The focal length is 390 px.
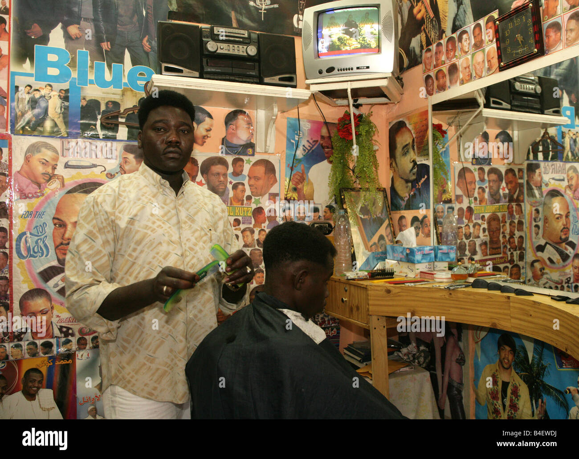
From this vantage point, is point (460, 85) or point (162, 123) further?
point (460, 85)

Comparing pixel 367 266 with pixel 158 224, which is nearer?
pixel 158 224

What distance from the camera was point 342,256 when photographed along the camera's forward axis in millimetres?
2471

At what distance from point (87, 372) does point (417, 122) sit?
2.47 metres

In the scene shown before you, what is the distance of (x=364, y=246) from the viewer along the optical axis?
254 centimetres

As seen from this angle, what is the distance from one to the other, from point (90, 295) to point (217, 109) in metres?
1.58

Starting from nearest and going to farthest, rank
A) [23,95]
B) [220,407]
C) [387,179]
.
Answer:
[220,407]
[23,95]
[387,179]

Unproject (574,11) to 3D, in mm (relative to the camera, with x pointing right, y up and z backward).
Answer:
(1160, 884, -1581)

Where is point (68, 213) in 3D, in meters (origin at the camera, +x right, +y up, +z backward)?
(-1.21, 0.09, -2.13)

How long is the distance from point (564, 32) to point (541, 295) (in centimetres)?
109

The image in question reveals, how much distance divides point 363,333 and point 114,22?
2.51m

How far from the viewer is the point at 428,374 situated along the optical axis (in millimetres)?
2367

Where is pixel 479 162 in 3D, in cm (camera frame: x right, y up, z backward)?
(96, 34, -197)

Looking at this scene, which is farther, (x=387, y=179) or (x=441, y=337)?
(x=387, y=179)

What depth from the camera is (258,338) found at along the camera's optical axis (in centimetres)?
119

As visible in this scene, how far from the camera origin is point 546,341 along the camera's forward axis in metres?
1.41

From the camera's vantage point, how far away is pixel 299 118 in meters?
2.68

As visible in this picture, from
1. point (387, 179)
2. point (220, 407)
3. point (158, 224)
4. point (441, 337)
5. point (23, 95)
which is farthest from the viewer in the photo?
point (387, 179)

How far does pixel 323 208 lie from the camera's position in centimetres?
274

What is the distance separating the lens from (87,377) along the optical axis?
2133 millimetres

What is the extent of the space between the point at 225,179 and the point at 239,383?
1574 millimetres

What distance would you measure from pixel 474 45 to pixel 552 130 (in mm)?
764

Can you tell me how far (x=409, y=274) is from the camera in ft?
7.18
